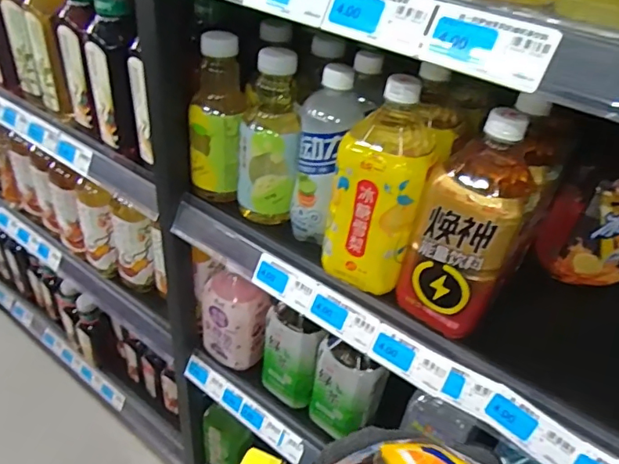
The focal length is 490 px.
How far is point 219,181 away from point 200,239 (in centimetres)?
8.1

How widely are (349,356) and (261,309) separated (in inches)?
6.43

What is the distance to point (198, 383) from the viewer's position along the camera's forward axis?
807 mm

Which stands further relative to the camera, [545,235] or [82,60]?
[82,60]

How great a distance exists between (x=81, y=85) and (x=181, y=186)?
0.210 metres

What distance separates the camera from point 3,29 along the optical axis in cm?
73.5

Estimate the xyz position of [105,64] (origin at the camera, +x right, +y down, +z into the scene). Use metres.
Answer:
(-0.251, -0.206, 0.604)

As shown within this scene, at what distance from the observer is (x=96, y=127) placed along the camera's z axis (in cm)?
68.8

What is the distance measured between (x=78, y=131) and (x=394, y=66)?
478 millimetres

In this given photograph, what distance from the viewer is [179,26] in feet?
1.767

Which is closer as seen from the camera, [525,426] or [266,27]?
[525,426]

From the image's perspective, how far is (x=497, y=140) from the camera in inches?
15.75

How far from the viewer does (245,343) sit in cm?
73.6

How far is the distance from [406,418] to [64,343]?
945 mm

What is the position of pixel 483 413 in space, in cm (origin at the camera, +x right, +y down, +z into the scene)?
(16.0, 16.7, 45.0)

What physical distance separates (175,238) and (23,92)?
15.59 inches

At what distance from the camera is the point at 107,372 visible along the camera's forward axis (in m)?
1.161

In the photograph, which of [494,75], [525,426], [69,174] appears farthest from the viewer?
[69,174]

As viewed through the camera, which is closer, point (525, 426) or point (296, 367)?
point (525, 426)

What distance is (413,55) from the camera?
13.26 inches

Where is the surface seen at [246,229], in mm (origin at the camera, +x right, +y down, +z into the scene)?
(-79, -3, 620)

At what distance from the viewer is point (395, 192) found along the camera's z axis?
1.453 feet

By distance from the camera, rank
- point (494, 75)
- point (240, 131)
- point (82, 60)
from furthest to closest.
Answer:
1. point (82, 60)
2. point (240, 131)
3. point (494, 75)
